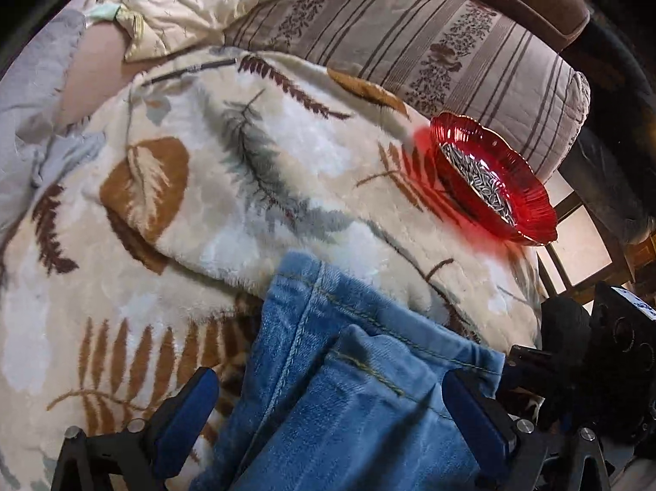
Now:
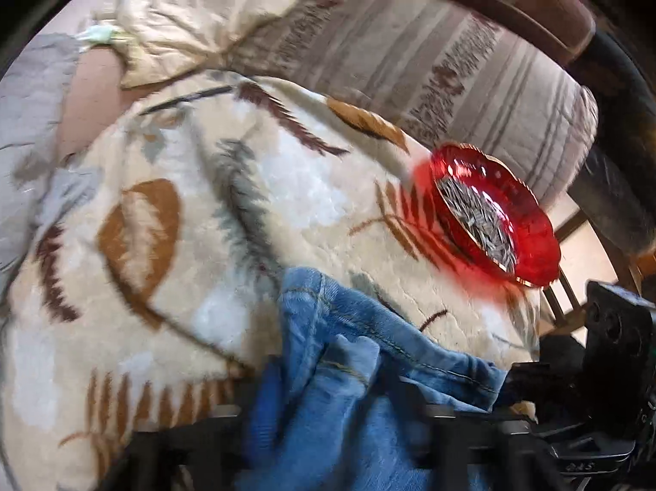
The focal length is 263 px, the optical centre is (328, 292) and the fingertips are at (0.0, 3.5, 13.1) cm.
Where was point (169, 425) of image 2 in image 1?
[169, 372]
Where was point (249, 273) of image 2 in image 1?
[260, 205]
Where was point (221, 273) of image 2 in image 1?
[231, 209]
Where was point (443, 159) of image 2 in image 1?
[442, 127]
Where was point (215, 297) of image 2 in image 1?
[223, 231]
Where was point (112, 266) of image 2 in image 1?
[117, 214]
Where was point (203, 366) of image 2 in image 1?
[210, 303]
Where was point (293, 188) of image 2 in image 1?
[300, 143]
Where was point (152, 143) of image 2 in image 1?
[157, 108]
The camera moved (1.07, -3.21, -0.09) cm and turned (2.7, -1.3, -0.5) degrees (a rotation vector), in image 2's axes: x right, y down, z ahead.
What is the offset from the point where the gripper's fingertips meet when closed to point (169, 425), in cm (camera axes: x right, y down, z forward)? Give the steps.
In image 1: (169, 372)
Lens distortion: too large to triangulate
Depth ~ 12.7 cm
Right of the camera ~ -10.0 cm
Down from the camera ~ 8.4 cm
From the fingertips = (right, down, depth) - fingertips = (-10.0, 8.4, 12.7) - (0.0, 3.5, 13.1) = (-10.0, 4.9, -0.4) cm
Is that point where the fingertips would close? no
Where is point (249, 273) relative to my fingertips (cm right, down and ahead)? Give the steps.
In image 1: (260, 205)
Lens distortion: too large to triangulate
Depth ~ 16.6 cm
Right of the camera ~ -5.2 cm
Down from the camera ~ -1.2 cm
From the fingertips = (right, down, depth) - fingertips = (-5.2, -1.2, 16.6) - (0.0, 3.5, 13.1) = (-5.2, -4.7, 3.5) cm
Is that point where the fingertips would close? no
